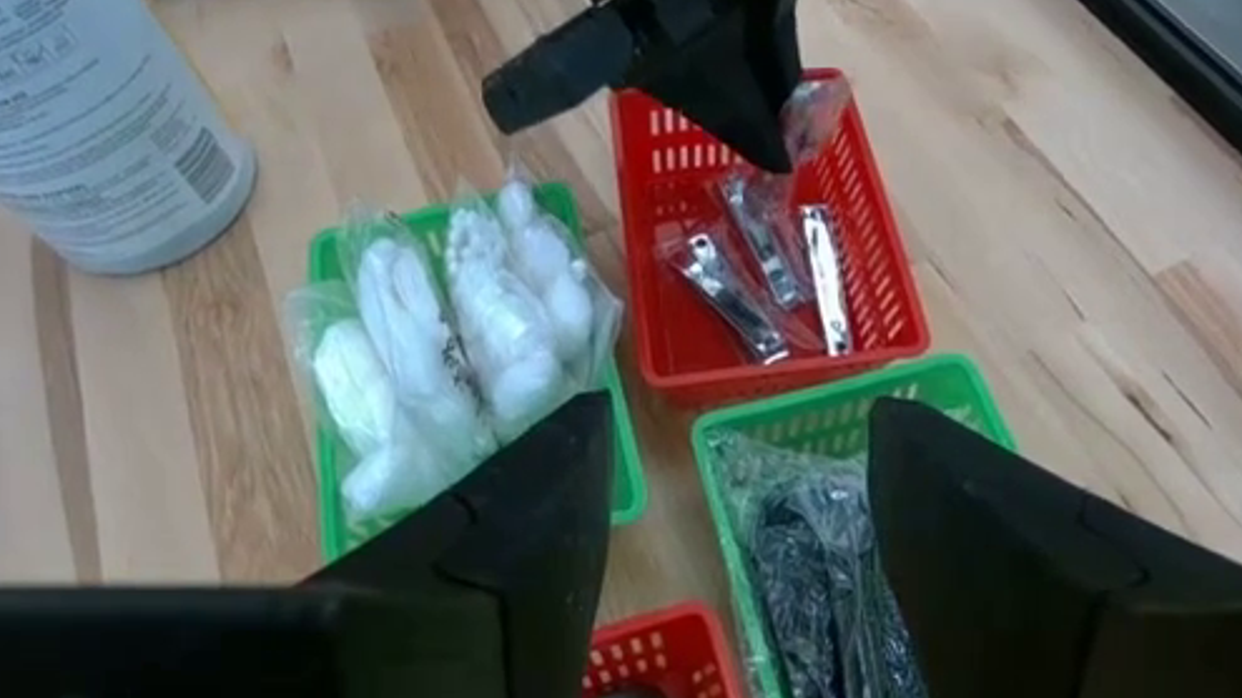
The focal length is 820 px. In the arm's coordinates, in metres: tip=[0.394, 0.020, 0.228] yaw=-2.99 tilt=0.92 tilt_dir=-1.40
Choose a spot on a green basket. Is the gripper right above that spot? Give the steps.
Green basket: pixel (809, 420)
Spot straight below the gripper: (710, 636)
Offset right in the image ≈ 0.039 m
Offset up in the image ≈ 0.078 m
Image right, in the arm's axes = (cos(yaw), sin(yaw)) = (cos(-2.99), sin(-2.99)) = (-0.989, -0.151)
Image up, in the arm's axes = (-sin(yaw), cos(yaw)) = (0.151, -0.989)
Move = offset right · image right + offset up · image up = 0.039 · (-0.989, -0.151) + 0.078 · (0.151, -0.989) = (-0.027, -0.083) m
Target = tip + move = (0.394, 0.020) + (-0.027, -0.083) = (0.367, -0.063) m
Distance to move = √((-0.027)² + (-0.083)²) = 0.087 m
Lined up (within 0.02 m)? 0.087 ≥ 0.02, so no
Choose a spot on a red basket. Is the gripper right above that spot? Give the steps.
Red basket: pixel (658, 161)
Spot straight below the gripper: (710, 636)
Offset right in the image ≈ -0.021 m
Offset up in the image ≈ 0.230 m
Image right, in the arm's axes = (cos(yaw), sin(yaw)) = (cos(-2.99), sin(-2.99)) = (-0.989, -0.151)
Image up, in the arm's axes = (-sin(yaw), cos(yaw)) = (0.151, -0.989)
Move = offset right · image right + offset up · image up = -0.021 · (-0.989, -0.151) + 0.230 · (0.151, -0.989) = (0.055, -0.224) m
Target = tip + move = (0.394, 0.020) + (0.055, -0.224) = (0.449, -0.204) m
Distance to move = √(0.055² + (-0.224)²) = 0.231 m
Lined up (within 0.02 m)? 0.231 ≥ 0.02, so no
